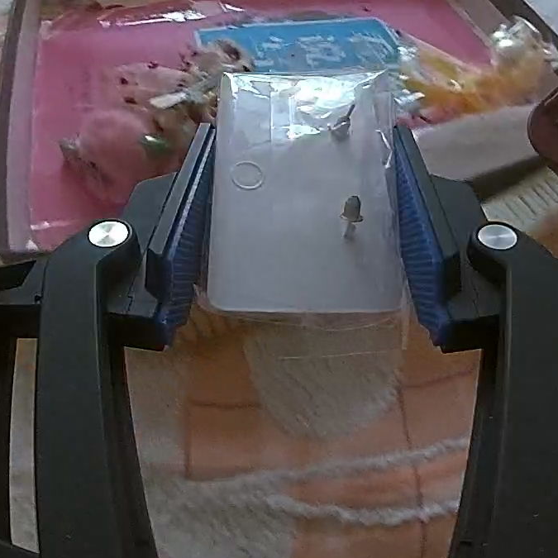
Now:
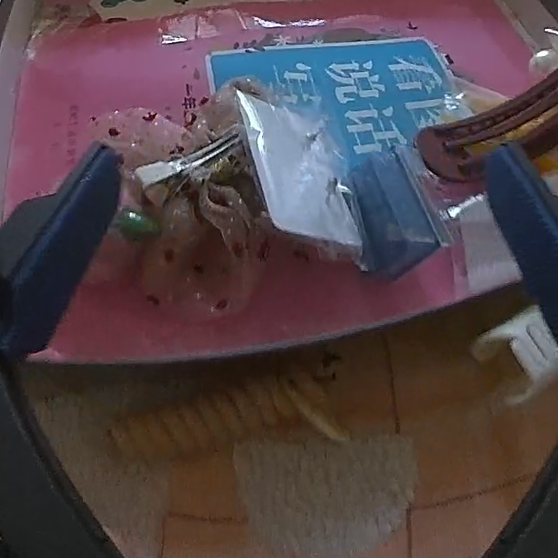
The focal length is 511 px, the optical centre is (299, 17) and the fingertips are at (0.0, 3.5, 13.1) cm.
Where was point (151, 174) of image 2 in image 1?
[161, 102]
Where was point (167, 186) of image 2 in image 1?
[176, 111]
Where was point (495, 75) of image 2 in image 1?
[438, 46]
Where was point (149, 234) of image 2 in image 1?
[163, 151]
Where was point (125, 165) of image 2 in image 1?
[139, 103]
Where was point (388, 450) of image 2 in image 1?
[375, 338]
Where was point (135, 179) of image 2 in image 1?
[146, 110]
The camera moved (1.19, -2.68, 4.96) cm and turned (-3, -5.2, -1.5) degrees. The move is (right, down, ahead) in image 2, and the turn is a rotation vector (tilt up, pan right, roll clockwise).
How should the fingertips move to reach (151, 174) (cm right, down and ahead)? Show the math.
Same point in image 1: (161, 102)
Lens distortion: noticeable, but triangulation still works here
With the camera's turn undone = (161, 102) rotated by (3, 5.2, 1.5) degrees = (209, 70)
Parallax in y = 70 - 174 = -104 px
Pixels from centre = 70 - 17 = 53 px
Depth = (focal length * move down - pixels from centre * move ahead) / parallax = (511 * (-2.68) - 53 * 4.96) / (-104) = (-1369.48 - 262.88) / (-104) = -1632.36 / (-104) = 15.7 cm
Right of the camera ≈ -4.8 cm
Down from the camera ≈ 5.1 cm
Offset = (right, down, depth) - fingertips = (-4.8, 5.1, 15.7) - (0.0, 3.5, 13.1) = (-4.8, 1.6, 2.6) cm
Would closing now pinch that exact spot? no
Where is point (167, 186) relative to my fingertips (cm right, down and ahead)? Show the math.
Same point in image 1: (176, 111)
Lens distortion: noticeable, but triangulation still works here
With the camera's turn undone = (176, 111) rotated by (3, 5.2, 1.5) degrees = (223, 80)
Parallax in y = 80 - 186 = -106 px
Pixels from centre = 80 - 17 = 63 px
Depth = (focal length * move down - pixels from centre * move ahead) / parallax = (511 * (-2.68) - 63 * 4.96) / (-106) = (-1369.48 - 312.48) / (-106) = -1681.96 / (-106) = 15.9 cm
Right of the camera ≈ -4.4 cm
Down from the camera ≈ 5.6 cm
Offset = (right, down, depth) - fingertips = (-4.4, 5.6, 15.9) - (0.0, 3.5, 13.1) = (-4.4, 2.1, 2.8) cm
Would closing now pinch that exact spot? no
